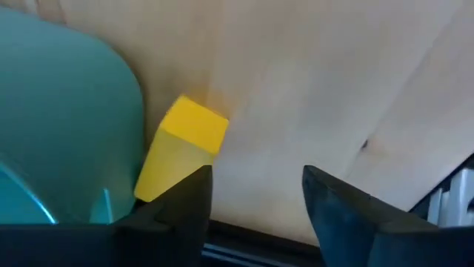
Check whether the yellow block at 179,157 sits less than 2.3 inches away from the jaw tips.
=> yes
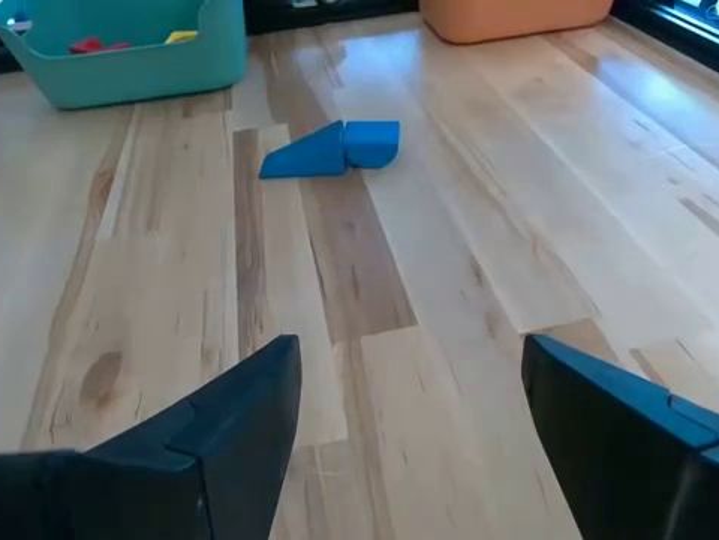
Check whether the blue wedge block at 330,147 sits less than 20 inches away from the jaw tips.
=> yes
